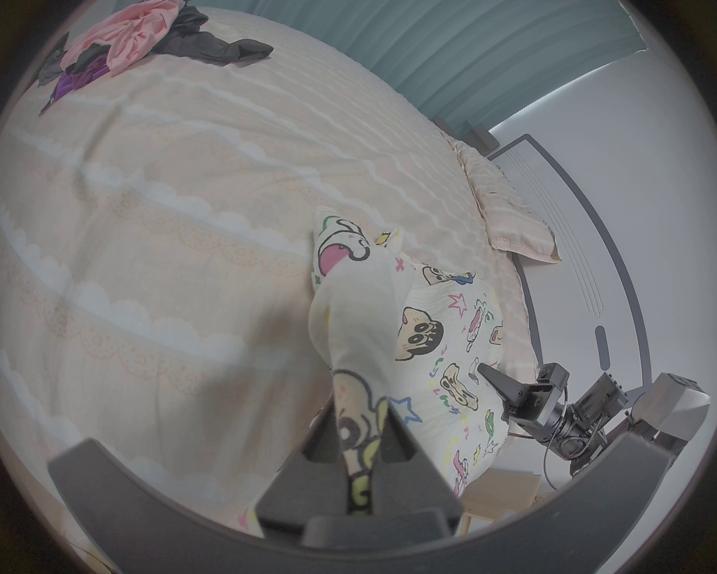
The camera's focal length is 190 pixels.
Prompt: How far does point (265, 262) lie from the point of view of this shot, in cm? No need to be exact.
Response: Approx. 12 cm

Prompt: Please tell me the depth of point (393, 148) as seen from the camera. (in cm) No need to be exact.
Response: Approx. 30 cm

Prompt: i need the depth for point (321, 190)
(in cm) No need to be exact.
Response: Approx. 17 cm

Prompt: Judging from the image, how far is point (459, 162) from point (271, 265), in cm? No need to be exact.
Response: Approx. 91 cm

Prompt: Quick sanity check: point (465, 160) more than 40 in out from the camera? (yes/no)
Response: No

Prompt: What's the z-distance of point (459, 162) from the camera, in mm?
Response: Approx. 683 mm

